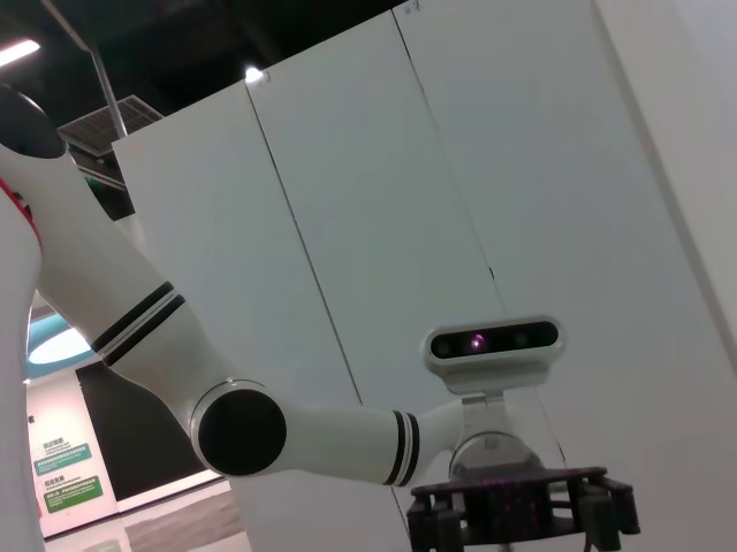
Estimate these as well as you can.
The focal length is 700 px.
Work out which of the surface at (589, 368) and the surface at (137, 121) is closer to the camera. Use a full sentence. Measured from the camera, the closer of the surface at (589, 368) and the surface at (137, 121) is the surface at (589, 368).
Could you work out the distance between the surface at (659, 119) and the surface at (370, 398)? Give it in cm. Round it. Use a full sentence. The surface at (659, 119) and the surface at (370, 398) sit about 72 centimeters from each other.
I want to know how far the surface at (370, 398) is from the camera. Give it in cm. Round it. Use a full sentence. The estimated depth of the surface at (370, 398) from the camera is 136 centimeters.
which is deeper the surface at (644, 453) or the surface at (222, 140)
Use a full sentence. Seen from the camera, of the surface at (644, 453) and the surface at (222, 140) the further one is the surface at (222, 140).
